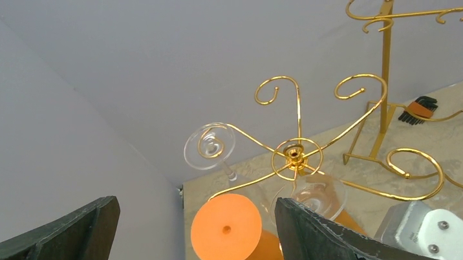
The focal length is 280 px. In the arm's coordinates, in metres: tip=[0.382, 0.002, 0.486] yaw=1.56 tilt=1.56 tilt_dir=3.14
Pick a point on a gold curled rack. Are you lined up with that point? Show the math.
Gold curled rack: pixel (294, 155)
Going straight down, the gripper lands: below the picture
Offset right in the picture ≈ 0.047 m
Offset up in the picture ≈ 0.126 m
Picture right, in the arm's axes = (cos(yaw), sin(yaw)) = (cos(1.56), sin(1.56)) = (0.011, 1.000)
Picture up, in the arm's axes = (-sin(yaw), cos(yaw)) = (-1.000, 0.011)
Move = offset right × picture right + offset up × picture up = 0.047 × (0.011, 1.000) + 0.126 × (-1.000, 0.011) = (-0.125, 0.048) m
Goal = tip + move = (0.382, 0.002) + (-0.125, 0.048) = (0.257, 0.050) m
Length of the move = √((-0.125)² + 0.048²) = 0.134 m
Lined up (within 0.02 m)? 0.134 ≥ 0.02, so no
